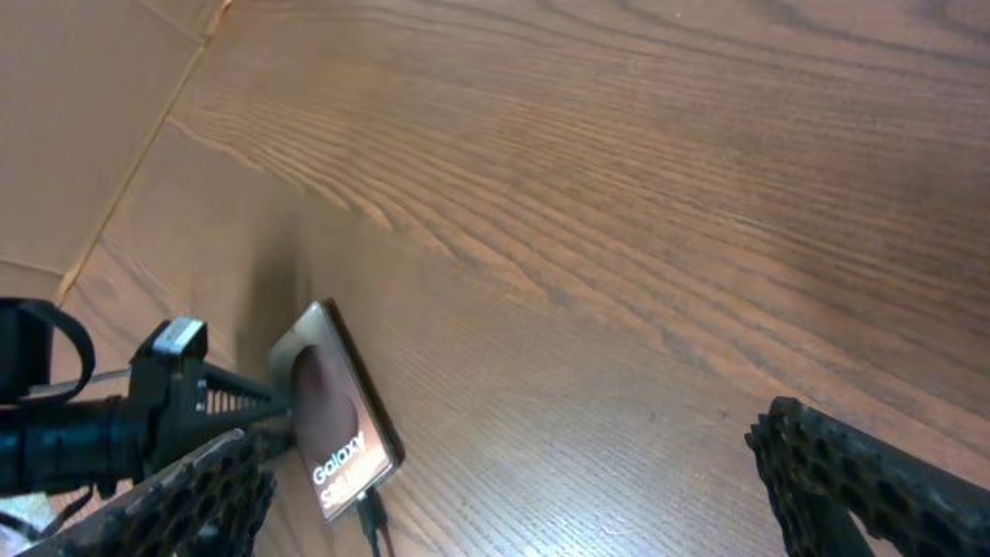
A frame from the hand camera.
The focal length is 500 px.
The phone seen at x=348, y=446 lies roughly 31.0 centimeters from the fingertips.
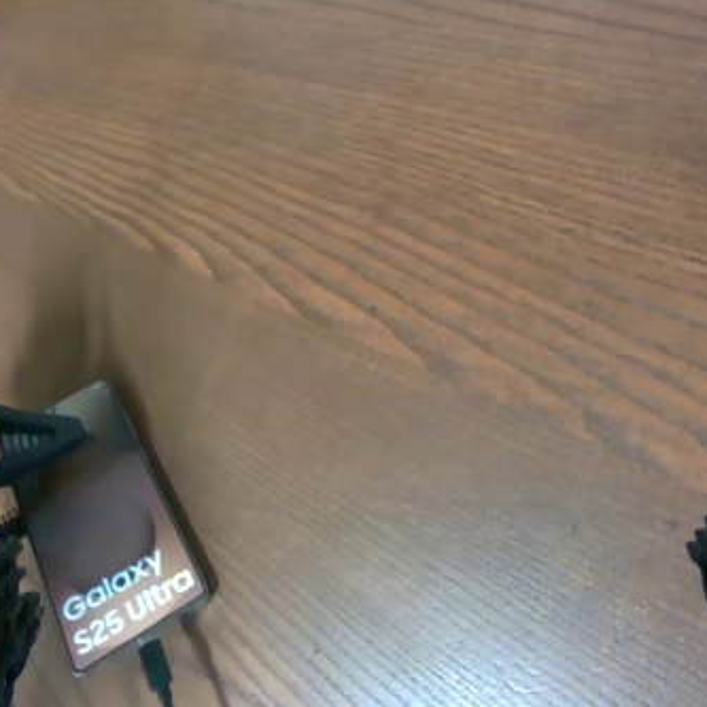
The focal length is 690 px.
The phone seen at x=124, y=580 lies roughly 32.5 centimeters from the fingertips.
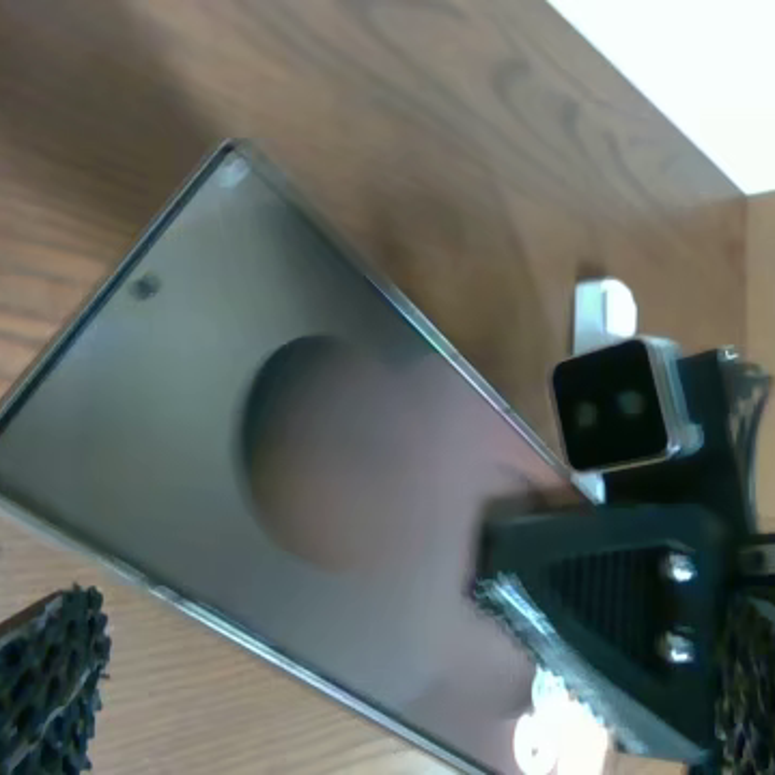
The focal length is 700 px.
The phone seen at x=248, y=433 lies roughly 4.9 centimeters from the fingertips.
